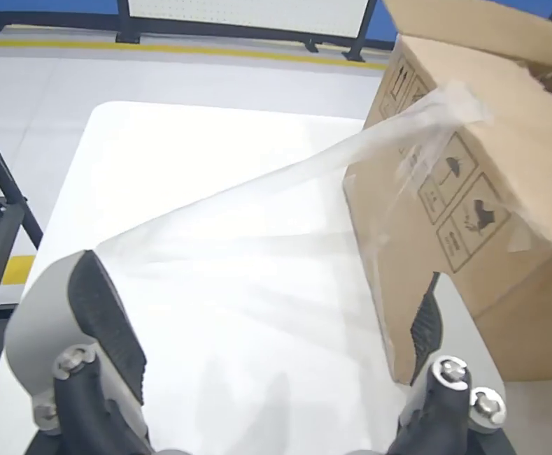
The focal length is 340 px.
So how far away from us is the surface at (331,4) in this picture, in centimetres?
218.6 centimetres
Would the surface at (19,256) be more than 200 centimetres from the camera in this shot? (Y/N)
N
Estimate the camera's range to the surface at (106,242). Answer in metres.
0.292 metres
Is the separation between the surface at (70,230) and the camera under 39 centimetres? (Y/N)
Y
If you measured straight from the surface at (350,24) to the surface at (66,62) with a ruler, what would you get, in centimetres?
174.2 centimetres
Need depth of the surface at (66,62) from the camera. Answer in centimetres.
179.5 centimetres
